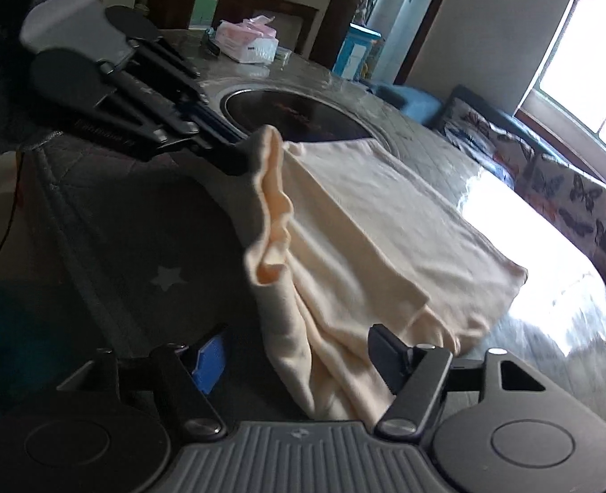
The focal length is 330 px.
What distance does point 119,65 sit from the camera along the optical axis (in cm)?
14.8

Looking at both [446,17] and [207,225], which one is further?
[446,17]

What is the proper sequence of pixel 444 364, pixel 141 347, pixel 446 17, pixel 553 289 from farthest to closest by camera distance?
pixel 446 17 → pixel 553 289 → pixel 141 347 → pixel 444 364

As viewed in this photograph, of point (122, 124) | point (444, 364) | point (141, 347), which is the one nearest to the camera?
point (444, 364)

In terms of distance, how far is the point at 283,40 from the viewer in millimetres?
2406

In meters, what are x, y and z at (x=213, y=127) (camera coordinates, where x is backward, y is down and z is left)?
(-0.203, -0.078, 0.058)

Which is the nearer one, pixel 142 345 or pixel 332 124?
pixel 142 345

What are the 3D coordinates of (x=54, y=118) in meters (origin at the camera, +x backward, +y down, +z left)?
(-0.115, -0.061, 0.116)

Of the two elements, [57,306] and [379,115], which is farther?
[379,115]

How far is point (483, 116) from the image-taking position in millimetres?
1750

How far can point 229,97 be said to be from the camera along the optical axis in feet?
1.462

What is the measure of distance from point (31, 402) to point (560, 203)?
214.2cm

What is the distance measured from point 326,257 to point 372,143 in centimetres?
26.9

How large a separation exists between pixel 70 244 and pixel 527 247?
1.799 ft

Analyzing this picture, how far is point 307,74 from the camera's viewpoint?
2.195ft

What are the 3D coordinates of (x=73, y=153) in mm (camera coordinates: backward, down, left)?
(-252, -89, 217)

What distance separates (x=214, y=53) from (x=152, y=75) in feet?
1.697

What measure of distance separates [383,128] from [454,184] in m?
0.166

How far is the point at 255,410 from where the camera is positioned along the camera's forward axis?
15.7 cm

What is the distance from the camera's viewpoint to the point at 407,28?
3.568m

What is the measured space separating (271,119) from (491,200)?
378 mm

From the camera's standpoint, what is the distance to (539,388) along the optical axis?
61 mm

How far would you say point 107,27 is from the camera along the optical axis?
0.142m
